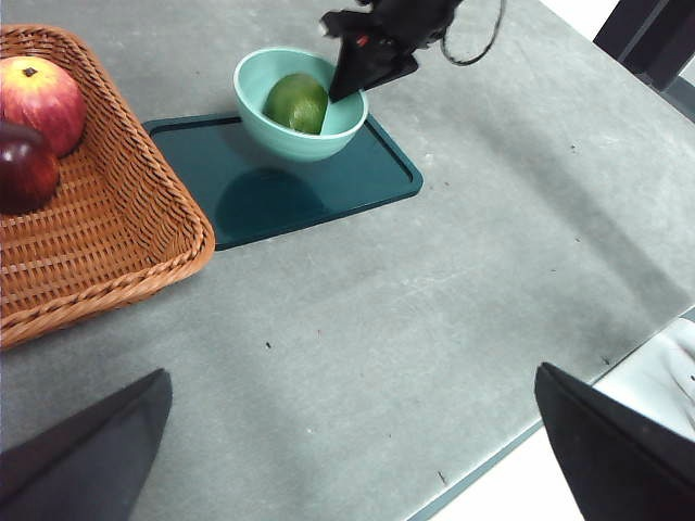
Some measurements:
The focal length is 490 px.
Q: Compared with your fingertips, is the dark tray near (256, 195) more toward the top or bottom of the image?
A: Top.
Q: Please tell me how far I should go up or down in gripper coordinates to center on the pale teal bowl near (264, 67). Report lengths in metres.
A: 0.078 metres up.
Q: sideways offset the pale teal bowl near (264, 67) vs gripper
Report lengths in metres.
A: 0.087 metres left.
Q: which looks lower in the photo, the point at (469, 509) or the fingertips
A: The point at (469, 509).
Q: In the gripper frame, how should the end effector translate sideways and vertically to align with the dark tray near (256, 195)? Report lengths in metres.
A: 0.094 metres left, 0.034 metres down.
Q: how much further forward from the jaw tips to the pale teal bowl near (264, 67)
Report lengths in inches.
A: 15.6 inches.
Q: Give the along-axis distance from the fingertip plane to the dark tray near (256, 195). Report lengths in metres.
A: 0.352 metres.
